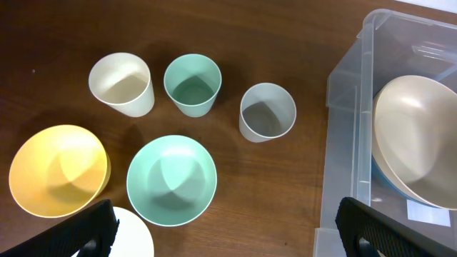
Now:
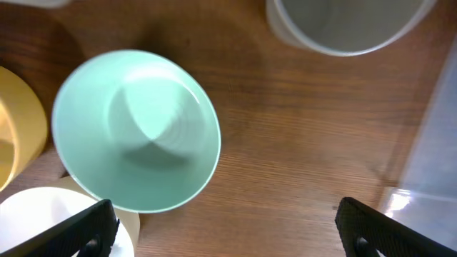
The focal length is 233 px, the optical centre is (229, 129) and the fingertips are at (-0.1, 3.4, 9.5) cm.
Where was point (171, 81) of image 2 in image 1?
[188, 155]
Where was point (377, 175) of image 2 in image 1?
[308, 219]
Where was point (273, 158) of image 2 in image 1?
[244, 205]
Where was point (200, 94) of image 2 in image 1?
[206, 160]
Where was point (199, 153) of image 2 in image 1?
[199, 199]
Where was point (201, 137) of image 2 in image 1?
[202, 189]
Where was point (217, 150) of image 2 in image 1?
[211, 197]
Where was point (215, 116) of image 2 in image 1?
[215, 173]
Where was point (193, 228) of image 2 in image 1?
out of view
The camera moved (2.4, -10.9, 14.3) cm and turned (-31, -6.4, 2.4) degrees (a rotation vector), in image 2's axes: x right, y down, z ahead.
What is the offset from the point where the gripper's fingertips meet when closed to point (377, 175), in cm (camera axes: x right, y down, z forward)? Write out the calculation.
Match in image 1: (308, 219)
Lens distortion: small
With the camera's turn undone = (308, 219) rotated by (31, 6.4, -2.4) degrees = (335, 85)
Parallax in y = 85 - 175 = -90 px
Pixels from centre = 85 - 129 = -44 px
Depth = (focal length * move down - pixels from centre * move ahead) / parallax = (233 * (-10.9) - (-44) * 14.3) / (-90) = (-2539.7 - (-629.2)) / (-90) = -1910.5 / (-90) = 21.2 cm
Right of the camera ≈ 13.6 cm
Down from the camera ≈ 4.3 cm
From the fingertips = (right, down, depth) - fingertips = (13.6, 4.3, 21.2) - (-0.1, 3.4, 9.5) = (13.7, 0.9, 11.7) cm
Between the fingers? no
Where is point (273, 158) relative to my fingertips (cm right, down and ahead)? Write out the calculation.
Match in image 1: (244, 205)
Lens distortion: small
With the camera's turn undone = (244, 205) rotated by (31, 6.4, -2.4) degrees = (271, 74)
Parallax in y = 74 - 158 = -84 px
Pixels from centre = 74 - 129 = -55 px
Depth = (focal length * move down - pixels from centre * move ahead) / parallax = (233 * (-10.9) - (-55) * 14.3) / (-84) = (-2539.7 - (-786.5)) / (-84) = -1753.2 / (-84) = 20.9 cm
Right of the camera = (x - centre x) * depth / focal length = (273 - 229) * 20.9 / 233 = 3.9 cm
Down from the camera = (y - centre y) * depth / focal length = (158 - 129) * 20.9 / 233 = 2.6 cm
From the fingertips = (right, down, depth) - fingertips = (3.9, 2.6, 20.9) - (-0.1, 3.4, 9.5) = (4.0, -0.8, 11.4) cm
Between the fingers? no
